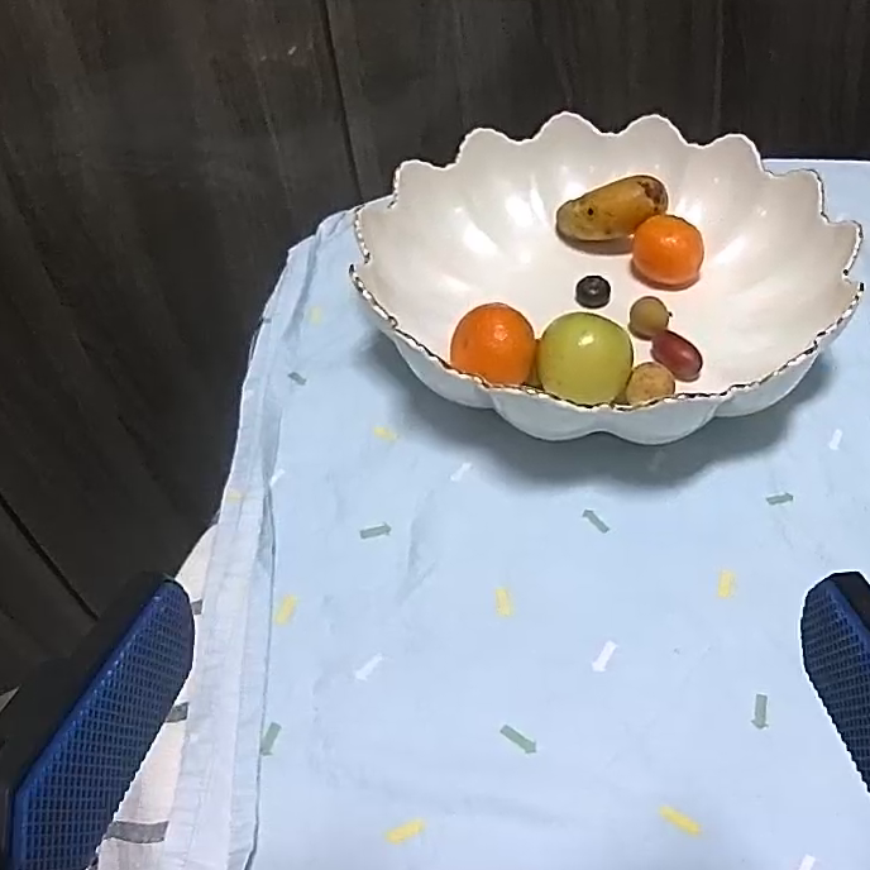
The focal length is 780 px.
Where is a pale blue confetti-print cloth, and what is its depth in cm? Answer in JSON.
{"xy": [530, 840], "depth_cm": 24.0}
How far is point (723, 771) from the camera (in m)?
0.253
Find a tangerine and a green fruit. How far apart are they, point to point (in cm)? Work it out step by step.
Tangerine: pixel (495, 343), depth ≈ 37.5 cm
Green fruit: pixel (586, 354), depth ≈ 37.0 cm
Gap across the image ≈ 4.4 cm
Depth gap = 37.5 - 37.0 = 0.5 cm
Total distance = √(gap across the image² + depth gap²) = √(4.4² + 0.5²) = 4.4 cm
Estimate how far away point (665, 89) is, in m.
0.769
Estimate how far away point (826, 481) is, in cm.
35.5
